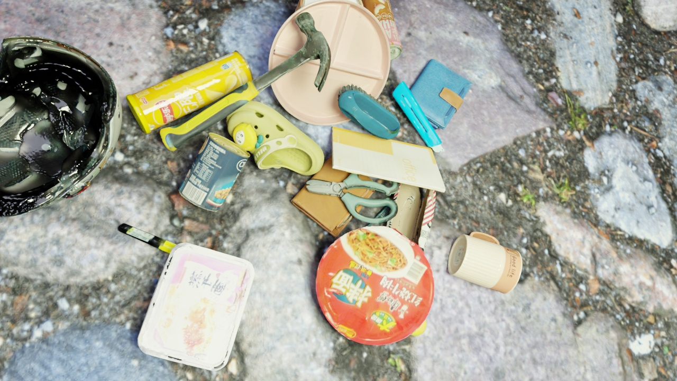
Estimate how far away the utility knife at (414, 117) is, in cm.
95.6
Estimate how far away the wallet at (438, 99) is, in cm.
99.6
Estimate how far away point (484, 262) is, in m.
0.853
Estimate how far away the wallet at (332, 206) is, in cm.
88.6
